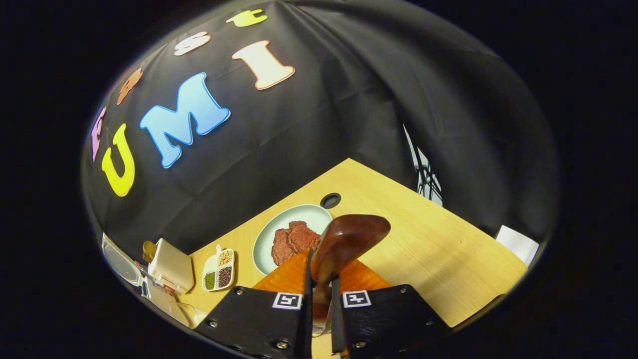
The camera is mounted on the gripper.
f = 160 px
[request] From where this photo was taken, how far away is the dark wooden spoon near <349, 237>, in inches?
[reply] 2.6 inches
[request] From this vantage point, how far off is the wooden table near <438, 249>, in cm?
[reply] 16.9 centimeters
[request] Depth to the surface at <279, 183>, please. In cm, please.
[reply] 58.8 centimeters
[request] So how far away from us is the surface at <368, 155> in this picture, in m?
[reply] 0.603 meters
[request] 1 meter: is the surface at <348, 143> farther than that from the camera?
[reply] no
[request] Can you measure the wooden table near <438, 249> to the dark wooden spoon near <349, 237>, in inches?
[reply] 8.3 inches
